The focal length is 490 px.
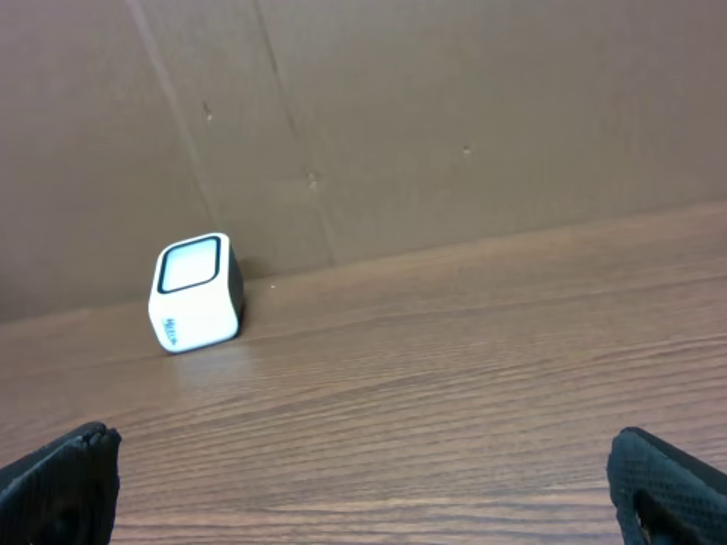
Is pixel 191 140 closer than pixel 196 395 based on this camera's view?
No

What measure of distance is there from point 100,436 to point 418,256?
1.764 feet

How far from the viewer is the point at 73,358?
1.978ft

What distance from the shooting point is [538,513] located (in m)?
0.271

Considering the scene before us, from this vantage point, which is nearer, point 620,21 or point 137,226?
point 620,21

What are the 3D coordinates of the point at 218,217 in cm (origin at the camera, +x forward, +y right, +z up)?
(65.7, -19.1, 7.4)

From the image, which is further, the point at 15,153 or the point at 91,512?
the point at 15,153

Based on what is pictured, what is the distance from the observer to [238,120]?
59.3 centimetres

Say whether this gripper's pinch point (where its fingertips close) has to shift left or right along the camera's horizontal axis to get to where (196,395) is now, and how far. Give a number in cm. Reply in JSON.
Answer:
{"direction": "left", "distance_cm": 15.8}

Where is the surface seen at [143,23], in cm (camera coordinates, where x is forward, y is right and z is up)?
(55.8, -25.0, 28.3)

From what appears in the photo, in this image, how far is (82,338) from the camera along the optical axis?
0.654 metres

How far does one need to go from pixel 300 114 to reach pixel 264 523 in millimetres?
436

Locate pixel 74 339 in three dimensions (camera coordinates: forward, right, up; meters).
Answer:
(0.655, -0.381, -0.089)

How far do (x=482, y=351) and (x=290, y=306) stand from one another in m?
0.253

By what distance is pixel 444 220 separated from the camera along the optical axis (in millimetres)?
611

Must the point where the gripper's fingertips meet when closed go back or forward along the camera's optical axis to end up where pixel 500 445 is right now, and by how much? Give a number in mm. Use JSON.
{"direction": "forward", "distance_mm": 224}

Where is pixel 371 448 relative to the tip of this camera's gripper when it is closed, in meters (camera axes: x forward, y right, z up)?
(0.252, 0.004, -0.090)

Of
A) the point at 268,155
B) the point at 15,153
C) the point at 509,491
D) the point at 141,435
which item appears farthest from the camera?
the point at 15,153

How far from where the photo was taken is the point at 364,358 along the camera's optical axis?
449 millimetres

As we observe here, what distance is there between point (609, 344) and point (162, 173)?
55.4cm

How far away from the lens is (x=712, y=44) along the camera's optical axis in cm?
48.4

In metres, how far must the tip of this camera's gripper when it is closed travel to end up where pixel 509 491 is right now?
0.231

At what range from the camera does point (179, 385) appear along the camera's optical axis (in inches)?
19.19

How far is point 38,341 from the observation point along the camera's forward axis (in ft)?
2.235

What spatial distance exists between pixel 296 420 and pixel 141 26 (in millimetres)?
475

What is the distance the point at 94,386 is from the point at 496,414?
0.422 metres

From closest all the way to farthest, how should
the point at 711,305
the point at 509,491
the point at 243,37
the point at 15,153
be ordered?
1. the point at 509,491
2. the point at 711,305
3. the point at 243,37
4. the point at 15,153
